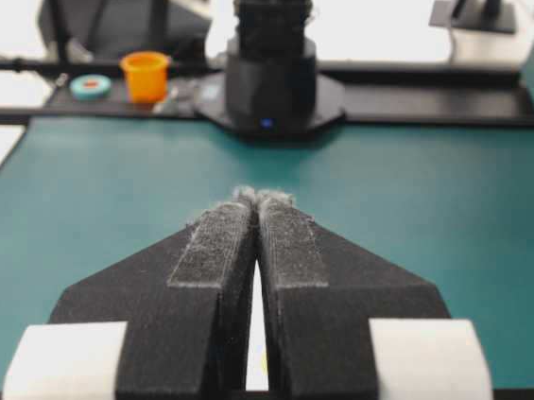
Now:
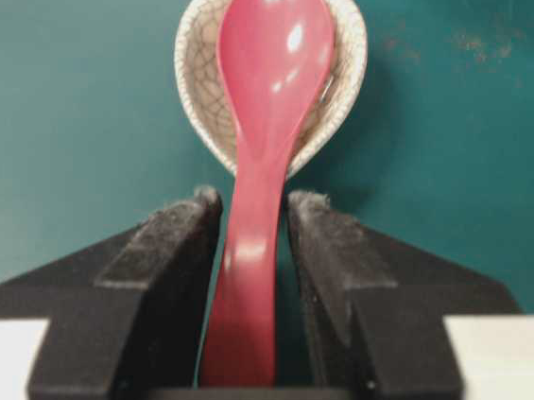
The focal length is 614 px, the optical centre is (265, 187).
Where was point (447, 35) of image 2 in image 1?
out of view
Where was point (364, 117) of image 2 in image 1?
out of view
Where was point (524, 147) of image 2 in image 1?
out of view
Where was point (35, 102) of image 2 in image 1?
out of view
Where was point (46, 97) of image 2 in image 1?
out of view
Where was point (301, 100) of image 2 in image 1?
out of view
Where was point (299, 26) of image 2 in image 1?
out of view
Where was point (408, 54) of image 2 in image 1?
out of view
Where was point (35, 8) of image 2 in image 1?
out of view
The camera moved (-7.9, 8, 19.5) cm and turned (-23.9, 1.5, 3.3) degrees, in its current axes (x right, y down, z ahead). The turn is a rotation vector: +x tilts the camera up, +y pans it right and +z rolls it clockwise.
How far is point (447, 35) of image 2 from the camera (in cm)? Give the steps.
Match in image 1: out of view, so can't triangulate
Depth ~ 24.6 cm
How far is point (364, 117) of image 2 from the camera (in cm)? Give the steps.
Match in image 1: out of view, so can't triangulate
Depth ~ 22.2 cm
